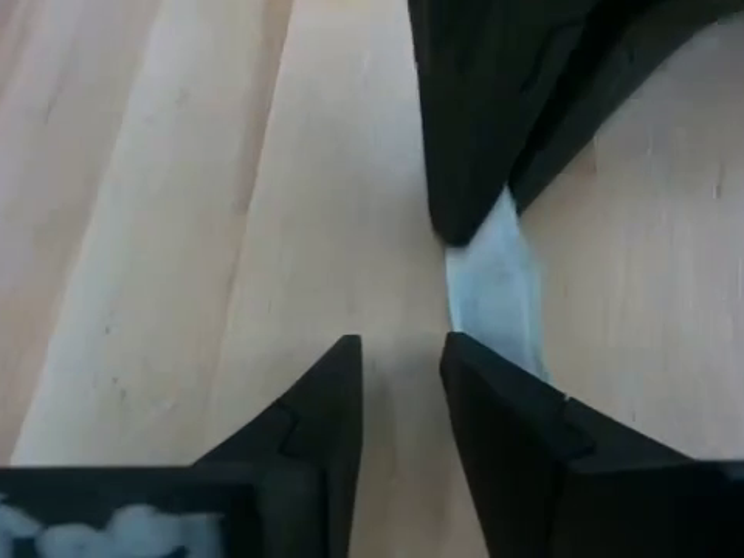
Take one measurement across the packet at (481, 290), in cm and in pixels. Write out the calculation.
Physical size ≈ 2.0 cm
Edges: (446, 294), (540, 284)
Apparent size = √((540 - 446)² + (294 - 284)²) = 95 px
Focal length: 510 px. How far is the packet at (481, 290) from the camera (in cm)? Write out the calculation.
Depth = focal length × physical size / apparent size = 510 × 2.0 / 95 = 10.7 cm
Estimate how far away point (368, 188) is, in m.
0.121
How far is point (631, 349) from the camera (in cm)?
10.1
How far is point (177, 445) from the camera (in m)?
0.106
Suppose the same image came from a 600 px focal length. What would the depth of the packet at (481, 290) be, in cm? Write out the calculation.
Depth = focal length × physical size / apparent size = 600 × 2.0 / 95 = 12.6 cm
